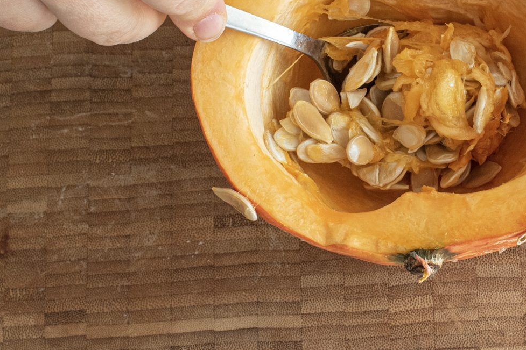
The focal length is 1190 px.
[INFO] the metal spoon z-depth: 45.3 centimetres
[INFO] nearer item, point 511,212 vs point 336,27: Point 511,212
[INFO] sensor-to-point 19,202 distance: 55.1 centimetres
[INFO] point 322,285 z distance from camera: 53.3 centimetres
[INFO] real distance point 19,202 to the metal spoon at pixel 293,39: 18.3 centimetres
